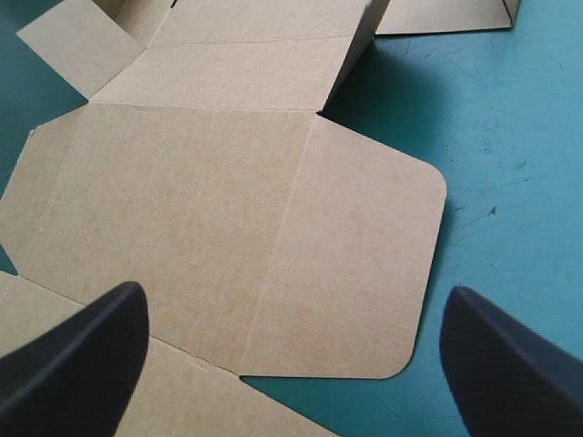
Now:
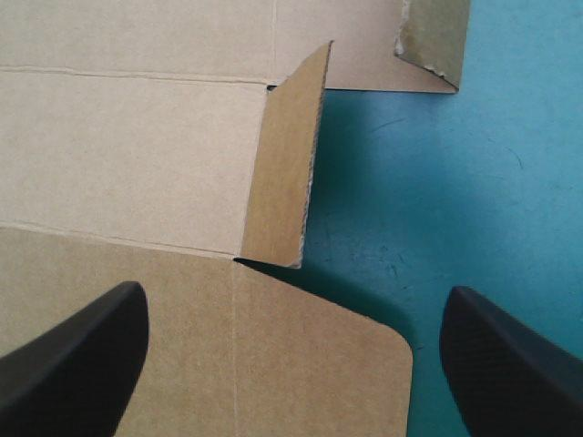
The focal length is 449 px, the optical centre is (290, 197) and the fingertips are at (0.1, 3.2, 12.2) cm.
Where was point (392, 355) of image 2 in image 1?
[426, 186]
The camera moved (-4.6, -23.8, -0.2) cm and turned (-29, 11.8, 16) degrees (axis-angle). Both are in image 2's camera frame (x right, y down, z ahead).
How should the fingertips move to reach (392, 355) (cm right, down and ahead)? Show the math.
Same point in image 1: (426, 186)
Lens distortion: small
Without the rotation = (426, 186) rotated by (29, -11.8, -16) degrees = (299, -90)
Parallax in y = -90 - 355 = -445 px
Pixels from centre = -90 - 197 = -287 px
Depth = (focal length * move down - pixels from centre * move ahead) / parallax = (449 * (-23.8) - (-287) * (-0.2)) / (-445) = (-10686.2 - 57.4) / (-445) = -10743.6 / (-445) = 24.1 cm
Right of the camera = (x - centre x) * depth / focal length = (392 - 290) * 24.1 / 449 = 5.5 cm
Down from the camera = (y - centre y) * depth / focal length = (355 - 197) * 24.1 / 449 = 8.5 cm
Offset = (right, down, depth) - fingertips = (5.5, 8.5, 24.1) - (0.1, 3.2, 12.2) = (5.4, 5.3, 11.9) cm
Between the fingers? no
